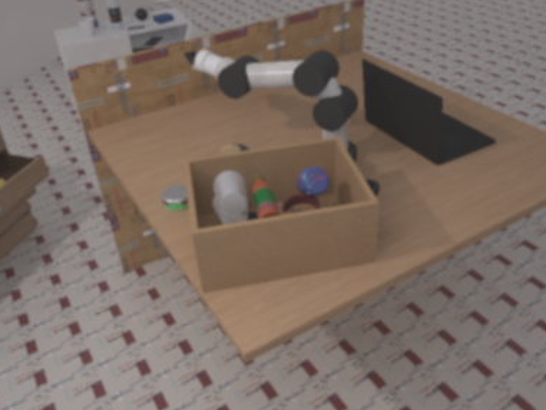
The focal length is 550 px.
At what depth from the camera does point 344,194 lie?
1395 mm

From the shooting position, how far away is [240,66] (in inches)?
61.85

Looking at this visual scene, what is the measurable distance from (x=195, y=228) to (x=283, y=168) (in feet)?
1.204

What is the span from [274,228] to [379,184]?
0.454m

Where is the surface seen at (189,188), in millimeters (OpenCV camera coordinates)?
(-191, -38, 1260)

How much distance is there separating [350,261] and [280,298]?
186mm

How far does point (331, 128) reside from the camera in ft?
5.041

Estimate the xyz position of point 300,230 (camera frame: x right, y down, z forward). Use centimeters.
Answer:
(5.8, 5.3, 117.4)

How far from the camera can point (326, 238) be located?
3.942 feet

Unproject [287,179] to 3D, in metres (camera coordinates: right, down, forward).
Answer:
(0.038, -0.066, 1.443)

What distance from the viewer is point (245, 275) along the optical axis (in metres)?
1.219

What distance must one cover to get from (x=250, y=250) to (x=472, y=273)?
4.253 ft

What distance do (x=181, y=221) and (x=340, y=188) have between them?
42.5cm

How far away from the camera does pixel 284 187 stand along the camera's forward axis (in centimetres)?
145.4

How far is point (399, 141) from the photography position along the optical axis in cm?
170.3

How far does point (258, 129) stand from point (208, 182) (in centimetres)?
48.3

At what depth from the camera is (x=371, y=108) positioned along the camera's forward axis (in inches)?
69.35

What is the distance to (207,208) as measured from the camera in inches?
56.93
